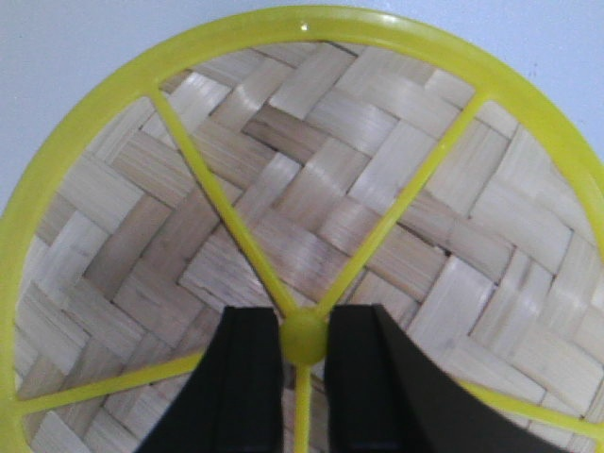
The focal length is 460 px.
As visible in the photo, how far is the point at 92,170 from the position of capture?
160 millimetres

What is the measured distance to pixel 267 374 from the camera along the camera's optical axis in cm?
9.3

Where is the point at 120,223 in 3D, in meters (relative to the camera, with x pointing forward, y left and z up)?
(0.152, 0.058, -0.002)

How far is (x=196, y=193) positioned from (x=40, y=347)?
7.0 cm

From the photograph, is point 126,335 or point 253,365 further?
point 126,335

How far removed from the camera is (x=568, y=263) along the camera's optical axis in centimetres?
14.9

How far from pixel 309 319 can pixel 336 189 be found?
1.71 inches

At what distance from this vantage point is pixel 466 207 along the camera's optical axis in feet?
0.486

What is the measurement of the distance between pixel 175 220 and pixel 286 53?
0.245ft

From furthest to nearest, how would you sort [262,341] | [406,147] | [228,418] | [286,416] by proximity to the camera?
1. [406,147]
2. [286,416]
3. [262,341]
4. [228,418]

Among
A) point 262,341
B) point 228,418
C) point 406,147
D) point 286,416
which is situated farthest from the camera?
point 406,147

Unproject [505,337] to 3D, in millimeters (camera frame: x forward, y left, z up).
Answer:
(140, -62, -36)

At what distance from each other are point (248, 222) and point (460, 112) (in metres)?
0.083

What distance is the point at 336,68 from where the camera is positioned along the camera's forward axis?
169 mm

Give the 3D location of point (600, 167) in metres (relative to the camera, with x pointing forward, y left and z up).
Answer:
(0.160, -0.103, 0.016)

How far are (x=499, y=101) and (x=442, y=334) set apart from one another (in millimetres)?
86

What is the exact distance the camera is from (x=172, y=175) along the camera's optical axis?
0.504 feet

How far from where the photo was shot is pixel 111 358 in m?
0.143

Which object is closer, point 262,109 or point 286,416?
point 286,416

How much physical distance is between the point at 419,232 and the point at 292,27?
91 millimetres

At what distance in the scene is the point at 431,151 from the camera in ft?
0.506

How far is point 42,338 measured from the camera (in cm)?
15.1

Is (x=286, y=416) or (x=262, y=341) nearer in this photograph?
(x=262, y=341)
